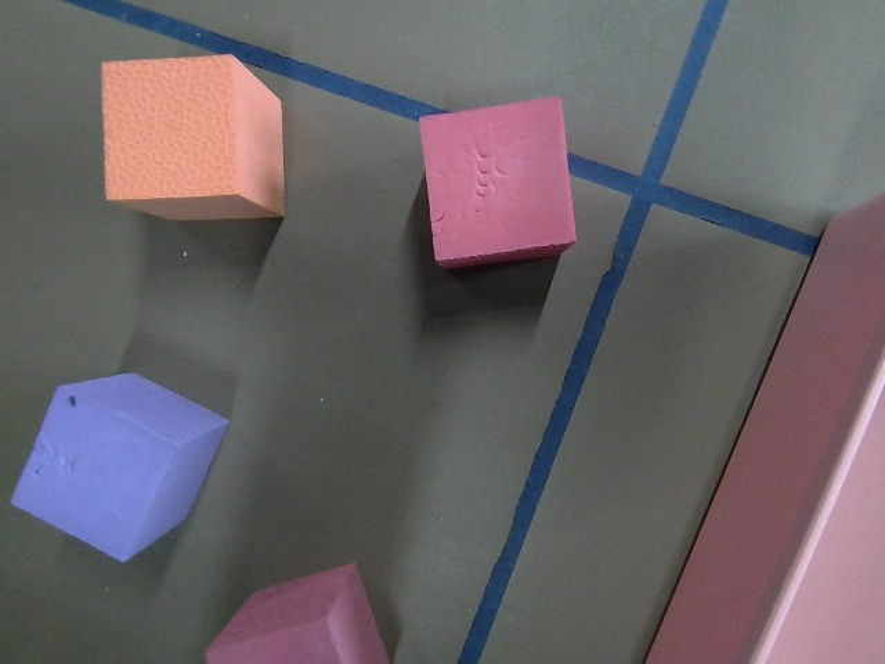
**Suppose the image is a map with north at the top. Is the block at (x=125, y=450) north of the purple cube at (x=314, y=619)?
Options: yes | no**
yes

**Someone named the side of the block at (x=125, y=450) that the purple cube at (x=314, y=619) is on and got it wrong. Which side did they name, left or right?
Options: left | right**
left

**Suppose a robot labels objects in order along a horizontal pass, and the purple cube at (x=314, y=619) gets an earlier label than the block at (x=125, y=450). Did it start at the right or left?
Options: left | right**
right

**If detections are sorted by top-left-origin y in ascending order, which comes first, the block at (x=125, y=450) or the purple cube at (x=314, y=619)?
Options: the purple cube | the block**
the block

